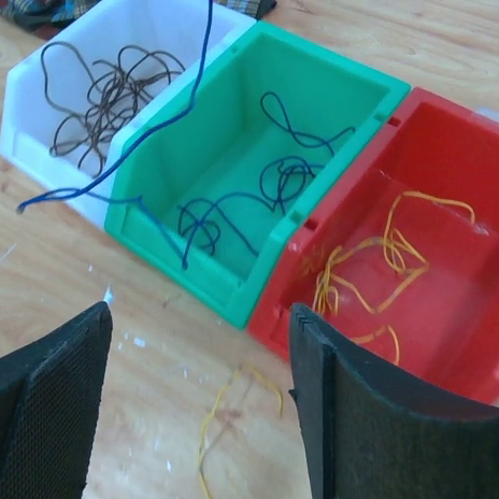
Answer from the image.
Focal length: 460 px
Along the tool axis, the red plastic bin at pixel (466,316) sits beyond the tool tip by 0.079 m.
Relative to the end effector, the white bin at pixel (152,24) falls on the left.
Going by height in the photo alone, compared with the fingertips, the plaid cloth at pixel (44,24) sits higher.
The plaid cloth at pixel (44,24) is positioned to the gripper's left.
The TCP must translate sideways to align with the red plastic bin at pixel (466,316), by 0.162 m right.
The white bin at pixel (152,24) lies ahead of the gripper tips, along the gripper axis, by 0.313 m.
